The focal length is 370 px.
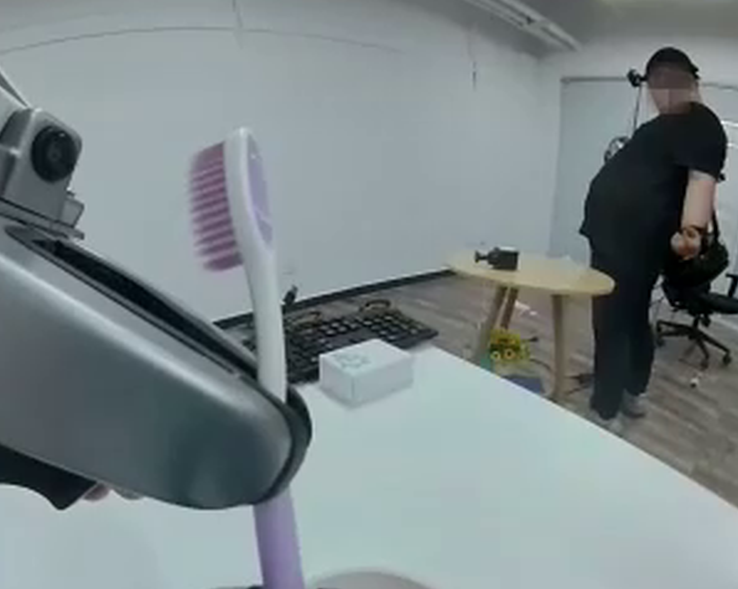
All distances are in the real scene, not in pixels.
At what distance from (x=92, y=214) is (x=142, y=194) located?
339mm

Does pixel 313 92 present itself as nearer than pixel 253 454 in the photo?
No

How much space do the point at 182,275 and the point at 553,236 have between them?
14.167 feet

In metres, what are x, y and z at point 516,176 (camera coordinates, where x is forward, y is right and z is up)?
(4.352, 1.669, 1.373)

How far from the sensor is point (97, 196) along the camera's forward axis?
2006mm

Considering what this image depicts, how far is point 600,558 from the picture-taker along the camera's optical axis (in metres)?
0.194

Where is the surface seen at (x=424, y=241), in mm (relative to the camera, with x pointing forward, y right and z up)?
(3746, 536, 517)

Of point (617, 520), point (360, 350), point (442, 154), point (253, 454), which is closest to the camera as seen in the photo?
point (253, 454)

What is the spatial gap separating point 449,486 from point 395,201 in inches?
130.72

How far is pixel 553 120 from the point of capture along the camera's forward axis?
15.056 ft

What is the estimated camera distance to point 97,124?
1934mm

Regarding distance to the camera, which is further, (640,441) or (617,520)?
(640,441)

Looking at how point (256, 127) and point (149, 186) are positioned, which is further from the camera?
point (256, 127)

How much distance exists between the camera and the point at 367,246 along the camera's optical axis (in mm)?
3360

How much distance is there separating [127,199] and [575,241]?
4.586m

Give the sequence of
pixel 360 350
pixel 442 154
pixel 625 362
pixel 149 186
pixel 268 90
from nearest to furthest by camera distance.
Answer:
pixel 360 350 < pixel 625 362 < pixel 149 186 < pixel 268 90 < pixel 442 154

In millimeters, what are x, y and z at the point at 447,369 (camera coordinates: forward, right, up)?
(439, 94, -86)

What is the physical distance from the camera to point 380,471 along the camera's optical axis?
0.887 feet

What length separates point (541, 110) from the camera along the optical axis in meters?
4.401

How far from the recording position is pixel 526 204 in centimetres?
458.4

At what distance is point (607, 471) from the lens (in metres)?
0.277

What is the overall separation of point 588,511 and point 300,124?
297.3cm

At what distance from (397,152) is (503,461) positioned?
131.75 inches
